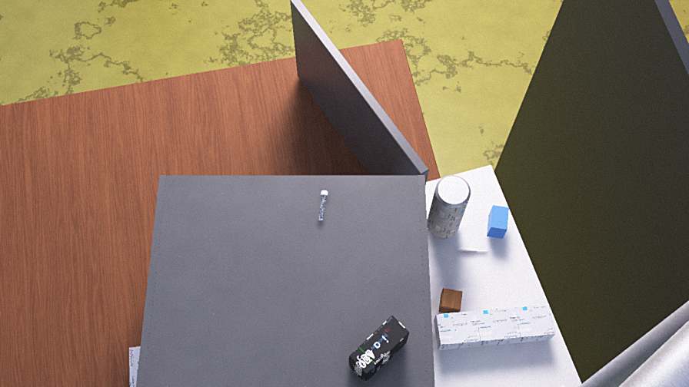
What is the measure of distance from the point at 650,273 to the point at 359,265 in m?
0.560

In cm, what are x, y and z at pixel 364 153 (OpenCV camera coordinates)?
(3.3, -6.4, 124.6)

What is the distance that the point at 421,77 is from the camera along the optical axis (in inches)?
92.63

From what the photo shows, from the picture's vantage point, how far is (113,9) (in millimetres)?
2458

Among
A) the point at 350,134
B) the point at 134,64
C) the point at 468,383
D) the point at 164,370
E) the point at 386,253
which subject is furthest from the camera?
the point at 134,64

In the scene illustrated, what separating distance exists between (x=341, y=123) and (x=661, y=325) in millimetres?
681

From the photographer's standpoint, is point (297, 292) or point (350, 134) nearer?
point (297, 292)

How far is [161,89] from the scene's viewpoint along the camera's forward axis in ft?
4.477

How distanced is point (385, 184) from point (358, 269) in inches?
5.05

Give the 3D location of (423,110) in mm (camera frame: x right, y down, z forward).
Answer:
(237, -251, 2304)

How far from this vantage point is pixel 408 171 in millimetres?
1096

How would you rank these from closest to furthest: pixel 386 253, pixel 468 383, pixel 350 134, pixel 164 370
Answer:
1. pixel 164 370
2. pixel 386 253
3. pixel 468 383
4. pixel 350 134

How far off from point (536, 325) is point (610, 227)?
1.120 feet

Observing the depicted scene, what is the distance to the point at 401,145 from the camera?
107.4 cm

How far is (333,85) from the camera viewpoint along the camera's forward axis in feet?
3.960

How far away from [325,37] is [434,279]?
16.30 inches

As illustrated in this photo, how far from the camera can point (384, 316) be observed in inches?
38.27

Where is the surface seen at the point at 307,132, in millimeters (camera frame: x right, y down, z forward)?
(-65, -106, 1329)

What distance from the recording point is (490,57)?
2.383 m

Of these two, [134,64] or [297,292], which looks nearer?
[297,292]

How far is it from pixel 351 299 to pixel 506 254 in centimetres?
35.9

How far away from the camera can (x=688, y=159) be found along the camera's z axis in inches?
42.95
